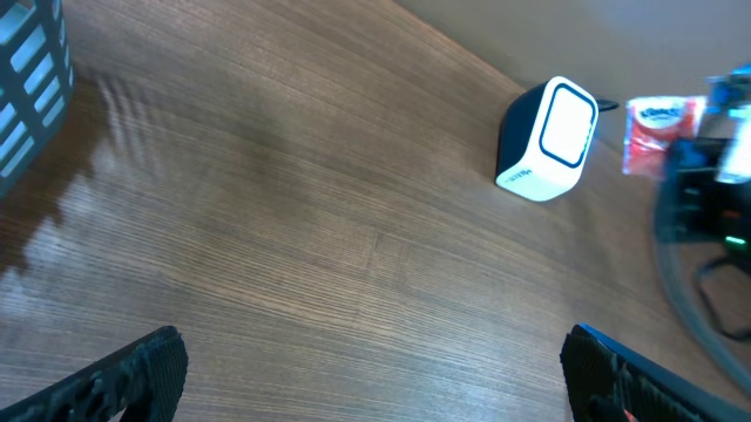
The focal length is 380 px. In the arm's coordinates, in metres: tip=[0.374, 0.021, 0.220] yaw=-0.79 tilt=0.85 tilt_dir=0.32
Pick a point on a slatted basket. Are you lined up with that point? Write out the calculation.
Slatted basket: pixel (29, 82)
Where the gripper would land if lowered vertically: (239, 328)
Offset right in the picture ≈ -0.129 m
Offset up in the picture ≈ 0.122 m
Picture right, in the arm's axes = (cos(yaw), sin(yaw)) = (cos(-0.79), sin(-0.79)) = (0.704, -0.710)
Picture up, in the arm's axes = (-sin(yaw), cos(yaw)) = (0.710, 0.704)
Move = offset right × picture right + offset up × picture up = -0.129 × (0.704, -0.710) + 0.122 × (0.710, 0.704) = (-0.004, 0.177) m
Target = tip + move = (0.374, 0.021) + (-0.004, 0.177) = (0.370, 0.198) m
Length of the move = √((-0.004)² + 0.177²) = 0.177 m
Lined up (within 0.02 m)? 0.177 ≥ 0.02, so no
